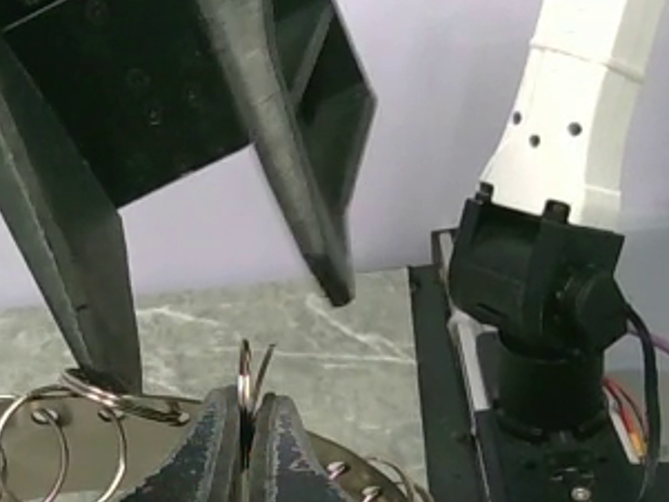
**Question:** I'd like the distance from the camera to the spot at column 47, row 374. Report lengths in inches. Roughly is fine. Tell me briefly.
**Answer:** Approximately 27 in.

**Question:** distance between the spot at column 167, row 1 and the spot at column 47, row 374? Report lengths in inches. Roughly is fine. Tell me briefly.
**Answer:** Best guess: 21 in.

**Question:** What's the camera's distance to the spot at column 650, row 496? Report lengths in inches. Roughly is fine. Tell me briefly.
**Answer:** Looks like 19 in.

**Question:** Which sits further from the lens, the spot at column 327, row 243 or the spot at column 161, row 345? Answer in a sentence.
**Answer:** I'd go with the spot at column 161, row 345.

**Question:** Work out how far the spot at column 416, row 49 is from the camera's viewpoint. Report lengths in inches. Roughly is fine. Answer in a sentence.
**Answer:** It's 29 in away.

